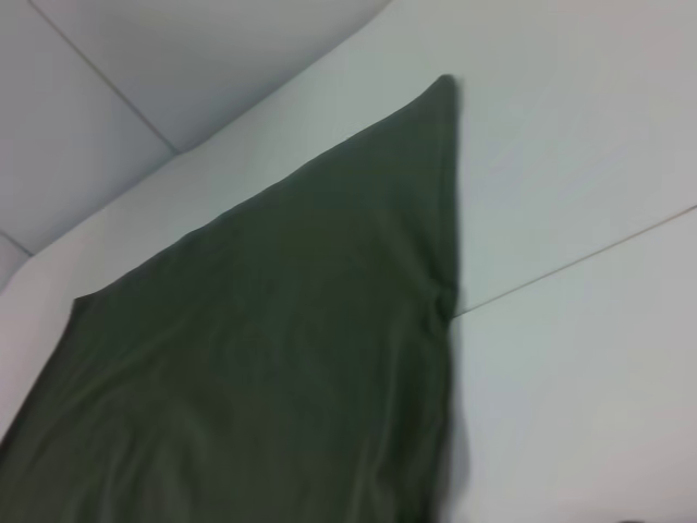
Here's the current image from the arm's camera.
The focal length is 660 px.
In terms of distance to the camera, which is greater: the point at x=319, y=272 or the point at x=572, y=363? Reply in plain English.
The point at x=319, y=272 is farther.
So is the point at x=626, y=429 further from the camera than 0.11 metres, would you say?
yes
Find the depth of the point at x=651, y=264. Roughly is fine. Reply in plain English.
I'd estimate 0.31 metres.
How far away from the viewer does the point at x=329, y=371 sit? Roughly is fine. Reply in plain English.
The camera is 0.41 metres from the point at x=329, y=371.
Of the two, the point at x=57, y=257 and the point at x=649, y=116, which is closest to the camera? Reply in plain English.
The point at x=649, y=116 is closer to the camera.
